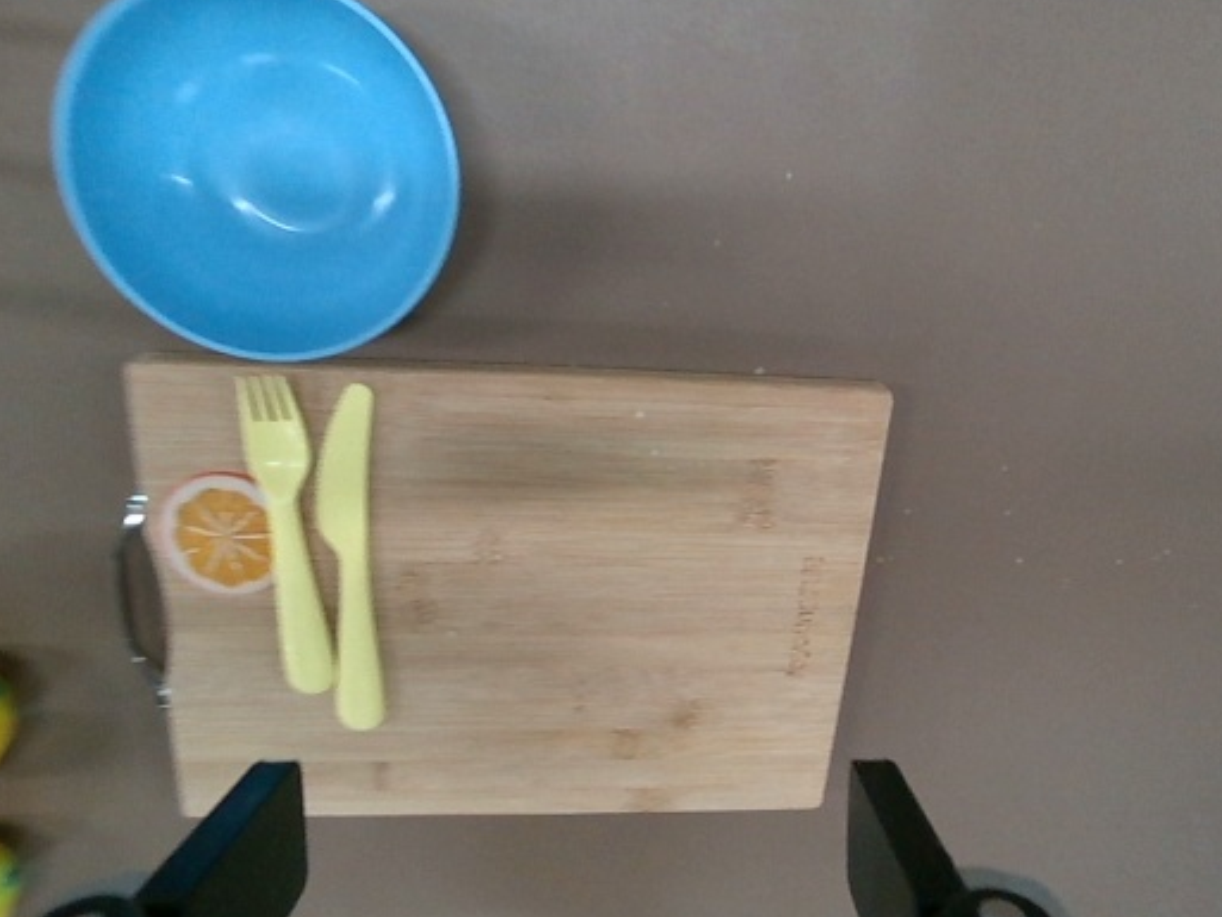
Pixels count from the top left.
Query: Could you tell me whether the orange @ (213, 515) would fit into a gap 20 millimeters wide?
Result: no
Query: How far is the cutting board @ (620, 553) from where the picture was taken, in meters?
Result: around 0.431 meters
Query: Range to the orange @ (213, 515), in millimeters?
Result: around 401 millimeters
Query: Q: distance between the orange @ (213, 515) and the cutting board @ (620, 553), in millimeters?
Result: around 181 millimeters
